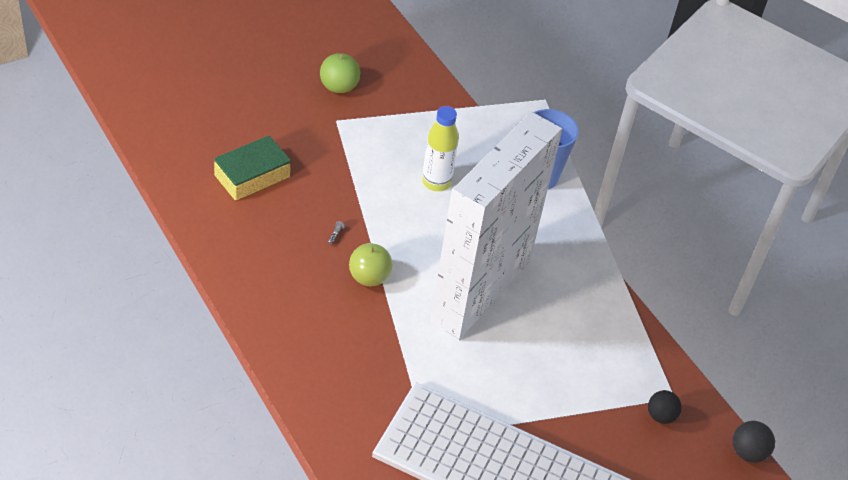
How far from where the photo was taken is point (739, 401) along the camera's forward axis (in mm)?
2882

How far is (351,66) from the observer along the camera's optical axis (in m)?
2.18

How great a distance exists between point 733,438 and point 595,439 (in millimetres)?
186

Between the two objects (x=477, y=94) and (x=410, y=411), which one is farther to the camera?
(x=477, y=94)

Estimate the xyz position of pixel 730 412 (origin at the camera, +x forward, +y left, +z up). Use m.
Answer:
(1.868, -0.430, -0.242)

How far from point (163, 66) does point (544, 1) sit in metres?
1.73

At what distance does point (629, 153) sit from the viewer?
335.3 centimetres

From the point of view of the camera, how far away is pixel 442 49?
354.5cm

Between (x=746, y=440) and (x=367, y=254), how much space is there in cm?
58.5

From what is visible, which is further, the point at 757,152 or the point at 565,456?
the point at 757,152

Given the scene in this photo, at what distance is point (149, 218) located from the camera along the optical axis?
305.9 centimetres

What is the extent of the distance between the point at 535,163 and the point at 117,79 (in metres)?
0.79

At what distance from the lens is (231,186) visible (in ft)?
6.64

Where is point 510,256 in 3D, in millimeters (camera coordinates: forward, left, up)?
(1905, -124, -24)

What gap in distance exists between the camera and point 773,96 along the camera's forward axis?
2848 millimetres

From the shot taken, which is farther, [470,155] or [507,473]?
[470,155]

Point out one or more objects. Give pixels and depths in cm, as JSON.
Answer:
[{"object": "box", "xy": [493, 224], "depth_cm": 175.6}, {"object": "bottle", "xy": [441, 151], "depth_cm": 202.2}]

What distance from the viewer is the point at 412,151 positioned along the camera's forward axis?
2.14 metres
